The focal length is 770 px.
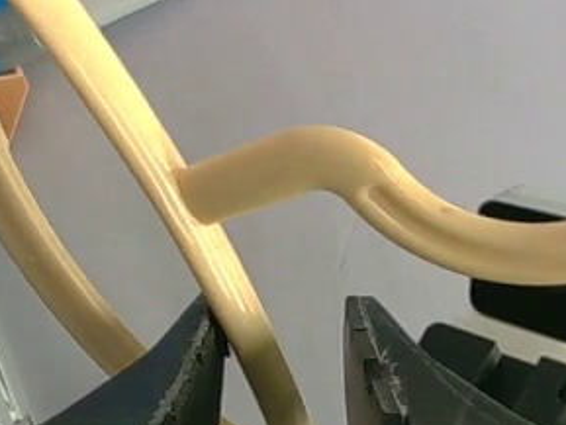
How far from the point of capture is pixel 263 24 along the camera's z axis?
647mm

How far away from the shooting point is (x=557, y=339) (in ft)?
0.774

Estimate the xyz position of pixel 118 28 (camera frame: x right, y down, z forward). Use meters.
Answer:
(-0.144, -0.162, 0.681)

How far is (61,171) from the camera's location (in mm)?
717

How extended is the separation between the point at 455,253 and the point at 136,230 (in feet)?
2.035

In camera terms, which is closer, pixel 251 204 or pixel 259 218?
pixel 251 204

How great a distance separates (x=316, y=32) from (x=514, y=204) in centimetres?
42.4

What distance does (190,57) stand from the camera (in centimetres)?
66.8

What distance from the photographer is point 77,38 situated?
0.113m

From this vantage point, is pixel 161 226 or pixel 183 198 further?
pixel 161 226

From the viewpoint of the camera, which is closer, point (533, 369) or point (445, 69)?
point (533, 369)

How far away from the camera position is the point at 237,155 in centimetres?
11.2

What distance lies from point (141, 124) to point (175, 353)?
0.033 meters

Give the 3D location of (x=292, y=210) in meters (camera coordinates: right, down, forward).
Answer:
(0.009, -0.002, 0.666)

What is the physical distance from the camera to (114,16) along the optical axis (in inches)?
25.88

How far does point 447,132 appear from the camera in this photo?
621 millimetres

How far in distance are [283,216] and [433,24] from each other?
0.203m

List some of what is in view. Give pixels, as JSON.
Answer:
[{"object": "hanger", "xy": [249, 337]}]
